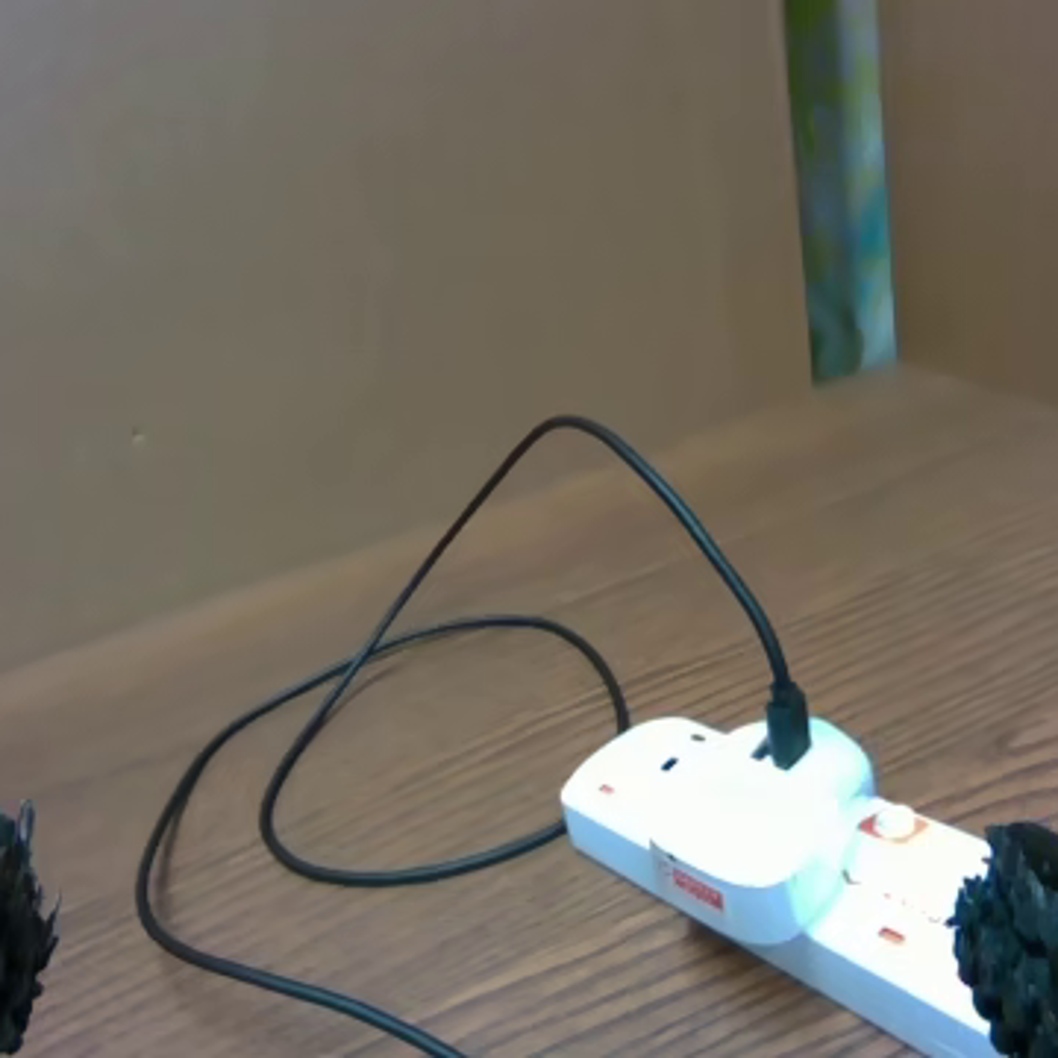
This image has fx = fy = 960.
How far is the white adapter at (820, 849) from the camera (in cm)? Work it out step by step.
Real size ~ 6.4 cm
Opposite edges: (760, 953), (868, 768)
Size in the image = sqrt((868 - 760)**2 + (953 - 768)**2) = 214 px
Distance from the camera = focal length * real size / size in the image = 960 * 6.4 / 214 = 28.7 cm
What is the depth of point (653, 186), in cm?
63.9
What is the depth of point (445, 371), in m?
0.630
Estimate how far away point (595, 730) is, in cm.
42.3
